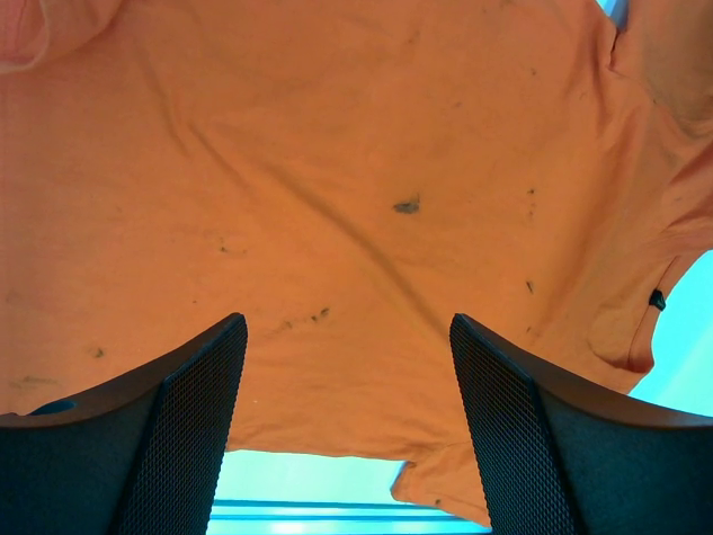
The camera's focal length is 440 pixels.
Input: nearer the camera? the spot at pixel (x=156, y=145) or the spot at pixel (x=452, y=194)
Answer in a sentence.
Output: In this photo, of the spot at pixel (x=156, y=145) and the spot at pixel (x=452, y=194), the one closer to the camera is the spot at pixel (x=156, y=145).
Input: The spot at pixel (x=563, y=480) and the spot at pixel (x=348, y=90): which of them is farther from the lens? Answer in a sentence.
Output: Looking at the spot at pixel (x=563, y=480) and the spot at pixel (x=348, y=90), the one further back is the spot at pixel (x=348, y=90).
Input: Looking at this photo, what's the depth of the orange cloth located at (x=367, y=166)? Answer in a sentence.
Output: From the lens, the orange cloth located at (x=367, y=166) is about 31.6 centimeters away.
